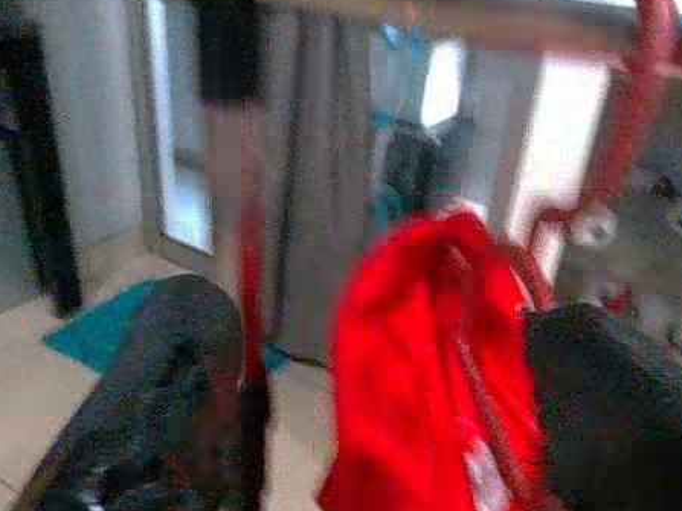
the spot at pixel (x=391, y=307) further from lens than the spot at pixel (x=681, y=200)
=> No
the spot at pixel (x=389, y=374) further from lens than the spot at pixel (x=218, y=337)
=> Yes
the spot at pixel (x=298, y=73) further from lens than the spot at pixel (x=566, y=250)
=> Yes
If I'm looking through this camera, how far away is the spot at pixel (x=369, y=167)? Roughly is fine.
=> 1073 millimeters from the camera.
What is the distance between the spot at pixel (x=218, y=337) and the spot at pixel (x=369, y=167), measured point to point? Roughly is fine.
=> approx 1007 millimeters
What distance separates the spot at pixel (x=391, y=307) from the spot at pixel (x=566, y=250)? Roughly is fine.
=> About 521 millimeters, straight-line.
